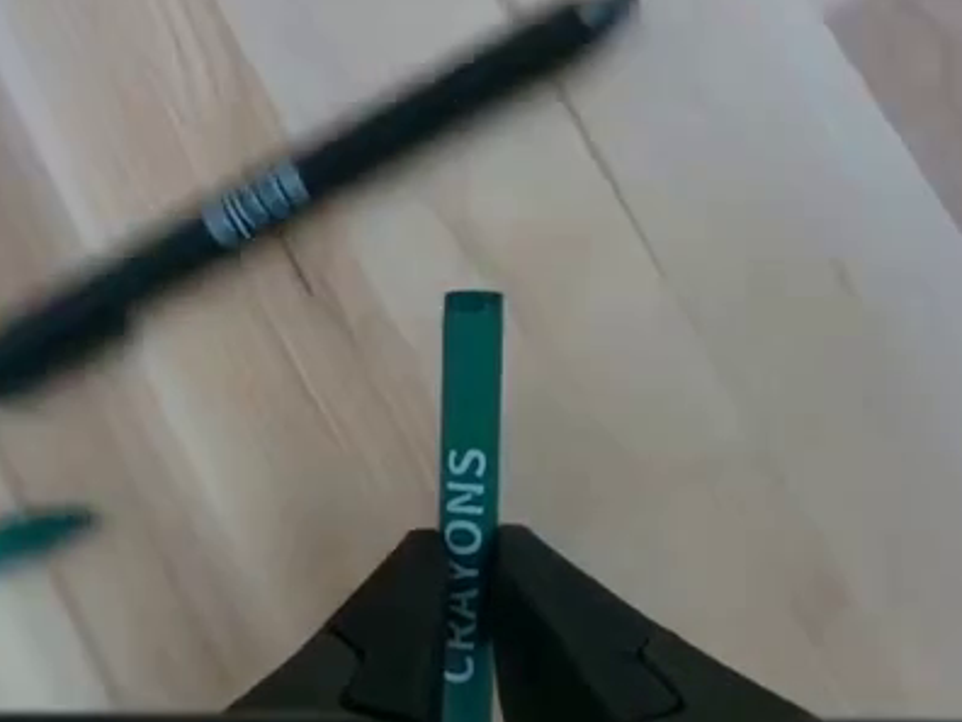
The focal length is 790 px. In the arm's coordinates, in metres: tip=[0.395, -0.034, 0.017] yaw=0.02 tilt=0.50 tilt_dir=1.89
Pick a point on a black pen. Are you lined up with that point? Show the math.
Black pen: pixel (278, 190)
Going straight down, the gripper lands at: (485, 562)
Gap right in the picture ≈ -0.034 m
Gap up in the picture ≈ 0.064 m
Picture right, in the arm's axes = (cos(yaw), sin(yaw)) = (cos(0.02), sin(0.02)) = (1.000, 0.020)
Picture up, in the arm's axes = (-sin(yaw), cos(yaw)) = (-0.020, 1.000)
Move = gap right × picture right + gap up × picture up = -0.034 × (1.000, 0.020) + 0.064 × (-0.020, 1.000) = (-0.035, 0.063) m
Goal = tip + move = (0.395, -0.034) + (-0.035, 0.063) = (0.360, 0.029) m
Distance to move = √((-0.035)² + 0.063²) = 0.072 m
Lined up (within 0.02 m)? 0.072 ≥ 0.02, so no
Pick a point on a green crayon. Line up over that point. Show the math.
Green crayon: pixel (470, 424)
Going straight down, the gripper lands at: (485, 562)
Gap right in the picture ≈ 0.000 m
Gap up in the picture ≈ 0.019 m
Picture right, in the arm's axes = (cos(yaw), sin(yaw)) = (cos(0.02), sin(0.02)) = (1.000, 0.020)
Picture up, in the arm's axes = (-sin(yaw), cos(yaw)) = (-0.020, 1.000)
Move = gap right × picture right + gap up × picture up = 0.000 × (1.000, 0.020) + 0.019 × (-0.020, 1.000) = (0.000, 0.019) m
Goal = tip + move = (0.395, -0.034) + (0.000, 0.019) = (0.395, -0.015) m
Distance to move = √(0.000² + 0.019²) = 0.019 m
Lined up before moving (within 0.02 m)? 0.019 < 0.02, so yes
